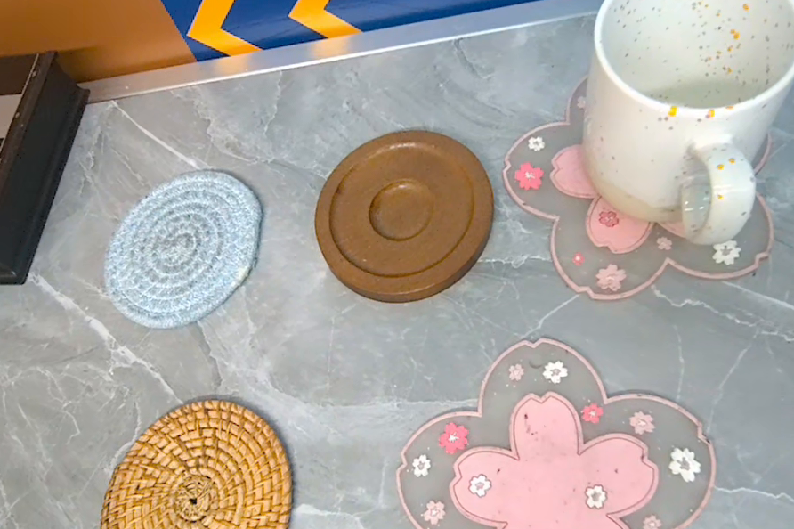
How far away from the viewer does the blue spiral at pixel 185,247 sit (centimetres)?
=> About 38.5 cm.
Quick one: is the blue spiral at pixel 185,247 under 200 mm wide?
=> Yes.
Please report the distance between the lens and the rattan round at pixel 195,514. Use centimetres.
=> About 32.0 cm.
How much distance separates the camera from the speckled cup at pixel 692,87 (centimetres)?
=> About 34.3 cm.
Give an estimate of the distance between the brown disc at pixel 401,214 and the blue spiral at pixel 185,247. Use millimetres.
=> About 141 mm.
